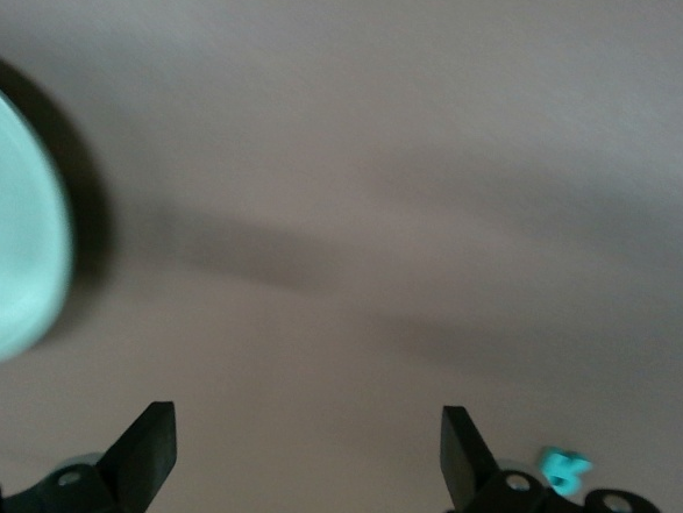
Query: Please determine whether the spot at (x=440, y=135) is closer to the camera than the teal letter near (x=564, y=470).
1) No 2) Yes
Result: 2) Yes
Query: In this picture, how far from the camera is the spot at (x=244, y=404)?
1) 31.4 centimeters 2) 56.6 centimeters
Result: 1) 31.4 centimeters
Query: Need depth of the spot at (x=525, y=109) from the camera.
1) 24.2 centimeters 2) 45.3 centimeters 3) 84.8 centimeters
Result: 1) 24.2 centimeters
Query: checking depth order, the spot at (x=172, y=399) or the spot at (x=606, y=62) nearer the camera?
1) the spot at (x=172, y=399) 2) the spot at (x=606, y=62)
Result: 2) the spot at (x=606, y=62)
Query: Along the viewing direction, how far away is the spot at (x=315, y=291)?
1) 50.1 centimeters 2) 28.3 centimeters
Result: 2) 28.3 centimeters
Query: depth of the spot at (x=349, y=453)
1) 32.4 centimeters 2) 65.1 centimeters
Result: 1) 32.4 centimeters
Query: How far does the spot at (x=525, y=109) sit from the teal letter near (x=564, y=470)?
1) 99.0 centimeters 2) 24.4 centimeters 3) 49.2 centimeters 4) 199.5 centimeters
Result: 2) 24.4 centimeters
